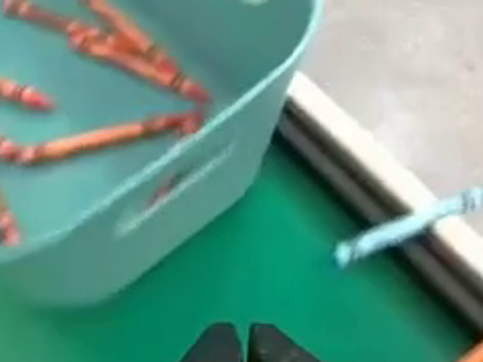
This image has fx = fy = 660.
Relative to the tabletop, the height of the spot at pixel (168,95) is 0.0cm.
